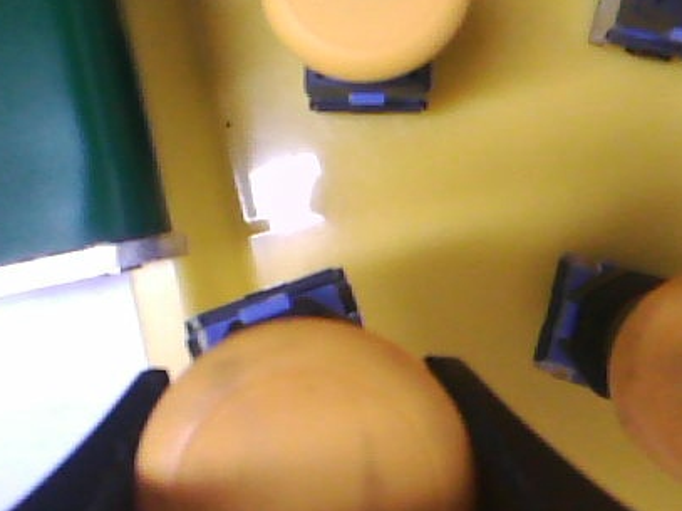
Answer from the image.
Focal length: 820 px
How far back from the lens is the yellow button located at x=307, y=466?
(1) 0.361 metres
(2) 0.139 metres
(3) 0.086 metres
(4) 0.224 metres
(3) 0.086 metres
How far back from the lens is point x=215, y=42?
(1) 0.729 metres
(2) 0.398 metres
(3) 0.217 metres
(3) 0.217 metres
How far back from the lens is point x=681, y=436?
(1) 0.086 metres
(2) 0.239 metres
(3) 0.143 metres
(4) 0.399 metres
(3) 0.143 metres
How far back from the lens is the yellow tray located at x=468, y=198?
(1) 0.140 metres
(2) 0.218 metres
(2) 0.218 metres
